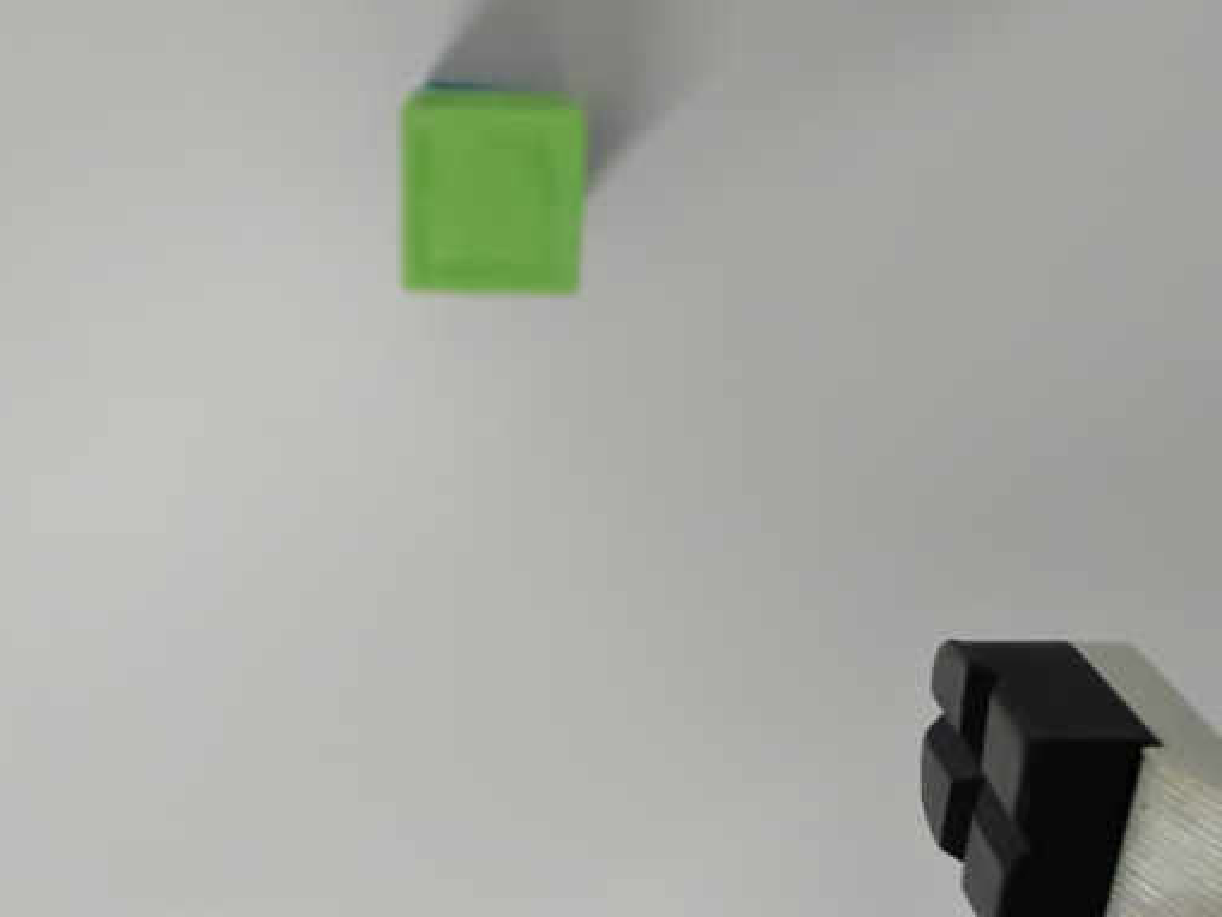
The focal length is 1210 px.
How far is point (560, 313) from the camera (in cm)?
47.2
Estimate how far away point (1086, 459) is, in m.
0.485
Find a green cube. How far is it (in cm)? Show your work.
Pixel: (493, 162)
Edges: (404, 189), (584, 189)
Span in the image = 584 - 404 = 180 px
True span: about 5.3 cm
Depth = focal length * true span / span in the image = 1210 * 5.3 / 180 = 35.6 cm
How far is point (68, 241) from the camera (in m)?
0.468
